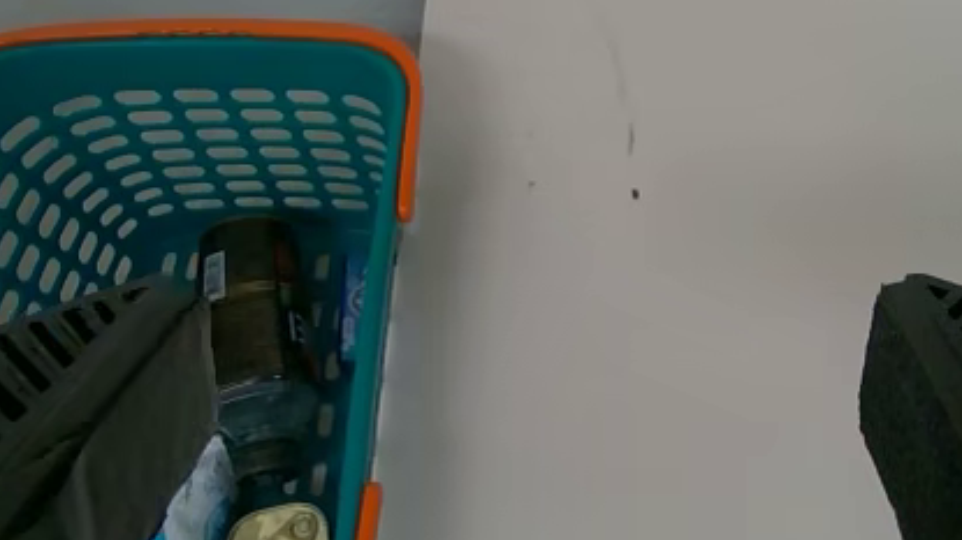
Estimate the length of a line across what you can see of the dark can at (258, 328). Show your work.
Physical size ≈ 16.7 cm
Opposite edges: (242, 218), (282, 481)
Size in the image = √((282 - 242)² + (481 - 218)²) = 266 px
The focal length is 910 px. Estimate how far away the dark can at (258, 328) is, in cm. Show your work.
Distance from the camera = focal length · physical size / size in the image = 910 · 16.7 / 266 = 57.1 cm
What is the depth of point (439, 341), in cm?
46.3
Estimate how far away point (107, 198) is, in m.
0.585
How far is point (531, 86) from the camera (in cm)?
53.5
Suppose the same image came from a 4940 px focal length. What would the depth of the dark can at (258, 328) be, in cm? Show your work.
Distance from the camera = focal length · physical size / size in the image = 4940 · 16.7 / 266 = 310.1 cm
